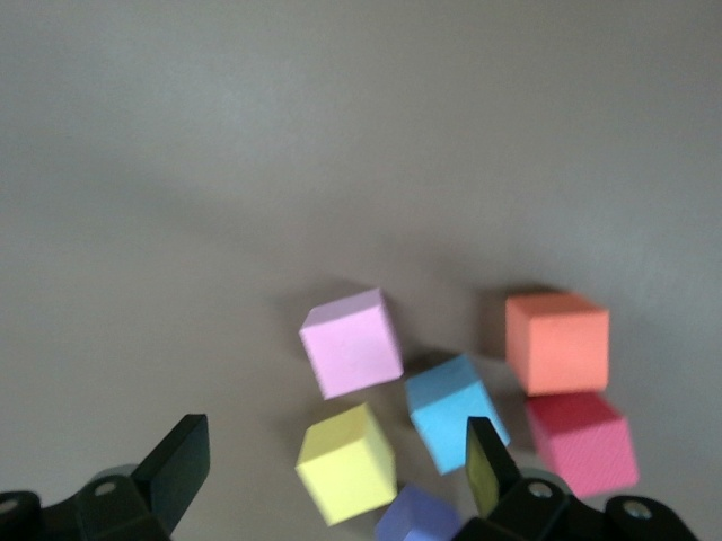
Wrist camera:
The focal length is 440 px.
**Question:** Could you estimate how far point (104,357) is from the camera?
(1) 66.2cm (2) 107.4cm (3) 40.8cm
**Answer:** 3

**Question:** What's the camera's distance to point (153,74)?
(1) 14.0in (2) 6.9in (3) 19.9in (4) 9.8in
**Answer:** 1

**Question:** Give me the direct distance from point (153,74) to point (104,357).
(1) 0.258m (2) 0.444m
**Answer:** 1

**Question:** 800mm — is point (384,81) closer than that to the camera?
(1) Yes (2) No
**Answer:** 1

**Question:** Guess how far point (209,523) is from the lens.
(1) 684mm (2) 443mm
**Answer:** 2

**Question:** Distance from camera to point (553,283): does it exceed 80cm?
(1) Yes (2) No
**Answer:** 2

